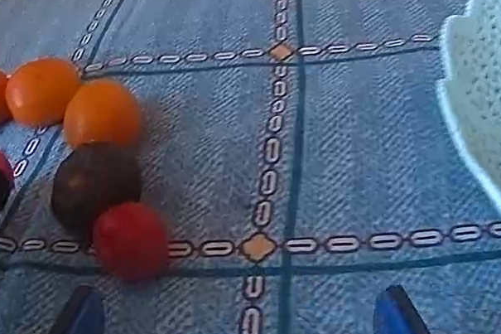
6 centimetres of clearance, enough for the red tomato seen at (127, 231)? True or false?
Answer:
true
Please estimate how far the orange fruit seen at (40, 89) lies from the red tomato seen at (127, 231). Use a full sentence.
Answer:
The orange fruit seen at (40, 89) and the red tomato seen at (127, 231) sit about 11.3 centimetres from each other.
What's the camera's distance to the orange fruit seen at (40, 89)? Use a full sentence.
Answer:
The range from the camera to the orange fruit seen at (40, 89) is 24.5 centimetres.
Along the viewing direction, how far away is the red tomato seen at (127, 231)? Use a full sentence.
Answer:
From where the picture was taken, the red tomato seen at (127, 231) is about 17.4 centimetres away.
